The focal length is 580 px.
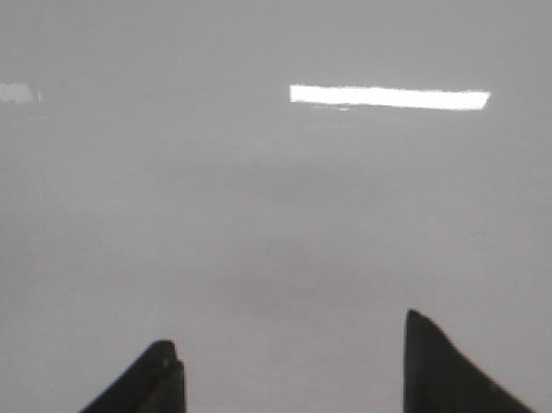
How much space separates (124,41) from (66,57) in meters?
0.041

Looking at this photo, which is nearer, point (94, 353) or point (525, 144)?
point (525, 144)

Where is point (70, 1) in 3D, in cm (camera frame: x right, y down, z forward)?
(-13.4, -13.3, 38.5)

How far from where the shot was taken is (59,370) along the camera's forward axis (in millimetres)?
413

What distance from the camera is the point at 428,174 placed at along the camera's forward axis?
1.213 feet

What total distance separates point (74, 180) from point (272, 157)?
136mm

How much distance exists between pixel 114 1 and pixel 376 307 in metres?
0.264

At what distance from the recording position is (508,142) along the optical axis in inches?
14.28

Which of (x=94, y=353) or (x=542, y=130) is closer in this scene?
(x=542, y=130)

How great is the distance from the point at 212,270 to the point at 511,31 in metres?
0.244

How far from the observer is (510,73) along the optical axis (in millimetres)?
359

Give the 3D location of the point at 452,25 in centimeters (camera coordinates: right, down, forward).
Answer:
(11.0, -11.2, 36.0)

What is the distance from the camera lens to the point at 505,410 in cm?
8.2

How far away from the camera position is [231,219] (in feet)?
1.272

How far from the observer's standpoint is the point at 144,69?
0.384 meters

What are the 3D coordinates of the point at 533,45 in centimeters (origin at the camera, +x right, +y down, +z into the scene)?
(15.8, -9.9, 35.6)

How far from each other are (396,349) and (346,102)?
0.547 ft

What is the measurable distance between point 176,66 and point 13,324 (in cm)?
21.5

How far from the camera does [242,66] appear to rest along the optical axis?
14.88 inches

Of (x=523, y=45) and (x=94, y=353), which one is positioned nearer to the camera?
(x=523, y=45)

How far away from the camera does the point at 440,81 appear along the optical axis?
0.364m
